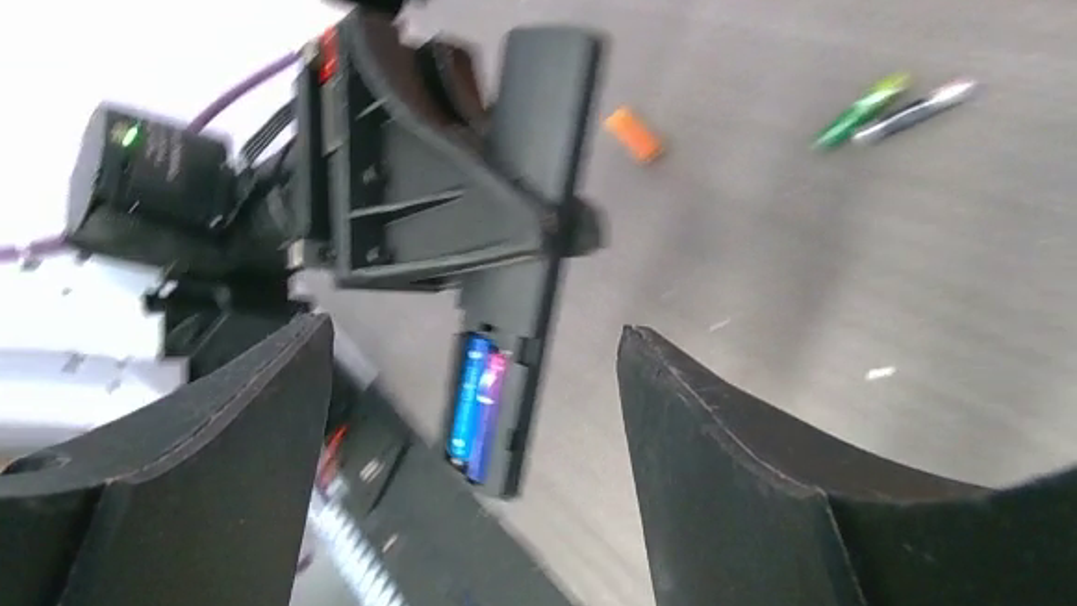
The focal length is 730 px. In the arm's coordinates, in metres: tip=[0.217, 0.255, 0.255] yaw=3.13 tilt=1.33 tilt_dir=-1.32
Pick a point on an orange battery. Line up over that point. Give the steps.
Orange battery: at (621, 125)
Going straight down, the gripper lands at: (883, 427)
Error right in the image: about -0.113 m
Error up in the image: about 0.185 m
Image right, in the arm's axes = (cos(yaw), sin(yaw)) = (cos(3.13), sin(3.13)) = (-1.000, 0.012)
Image up, in the arm's axes = (-sin(yaw), cos(yaw)) = (-0.012, -1.000)
Move = error right * image right + error up * image up = -0.113 * (-1.000, 0.012) + 0.185 * (-0.012, -1.000) = (0.111, -0.186) m
Goal = tip + move = (0.217, 0.255) + (0.111, -0.186) = (0.328, 0.069) m
Distance to move = sqrt(0.111^2 + (-0.186)^2) = 0.217 m
Lined up already (within 0.02 m)? 0.217 >= 0.02, so no
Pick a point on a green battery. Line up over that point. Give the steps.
Green battery: at (868, 106)
Going straight down, the gripper lands at: (883, 427)
Error right in the image: about 0.021 m (measured in the arm's xy plane; from this camera angle, the point appears left of the landing spot)
Error up in the image: about 0.140 m
Image right, in the arm's axes = (cos(yaw), sin(yaw)) = (cos(3.13), sin(3.13)) = (-1.000, 0.012)
Image up, in the arm's axes = (-sin(yaw), cos(yaw)) = (-0.012, -1.000)
Move = error right * image right + error up * image up = 0.021 * (-1.000, 0.012) + 0.140 * (-0.012, -1.000) = (-0.023, -0.140) m
Goal = tip + move = (0.217, 0.255) + (-0.023, -0.140) = (0.194, 0.115) m
Distance to move = sqrt((-0.023)^2 + (-0.140)^2) = 0.142 m
Lined up already (within 0.02 m)? 0.142 >= 0.02, so no
